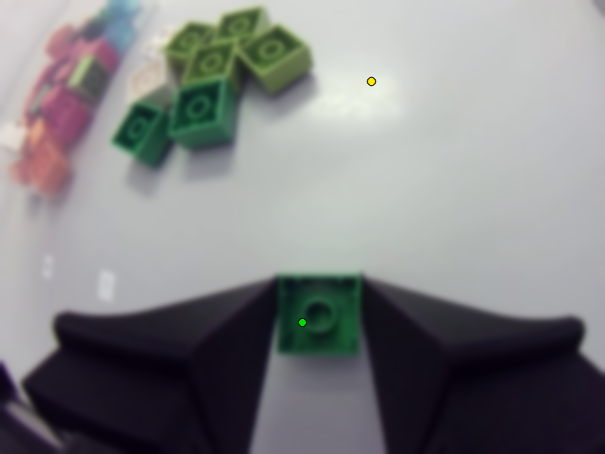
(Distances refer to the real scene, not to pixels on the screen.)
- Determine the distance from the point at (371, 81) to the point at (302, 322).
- Around 132 mm
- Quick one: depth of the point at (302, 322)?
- Around 111 mm
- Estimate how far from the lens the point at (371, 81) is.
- Around 153 mm
